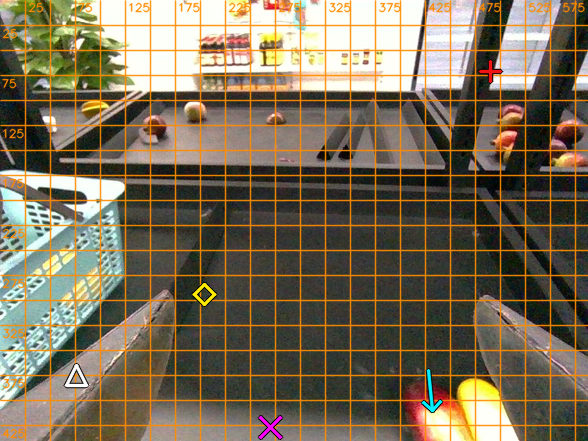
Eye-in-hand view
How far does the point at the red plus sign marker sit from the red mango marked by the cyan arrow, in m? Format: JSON {"value_m": 0.629}
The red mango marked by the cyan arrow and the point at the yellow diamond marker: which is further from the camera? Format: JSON {"value": "point at the yellow diamond marker"}
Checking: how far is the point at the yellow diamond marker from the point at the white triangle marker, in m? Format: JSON {"value_m": 0.612}
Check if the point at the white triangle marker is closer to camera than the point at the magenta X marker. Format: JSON {"value": true}
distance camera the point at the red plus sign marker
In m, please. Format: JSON {"value_m": 0.708}
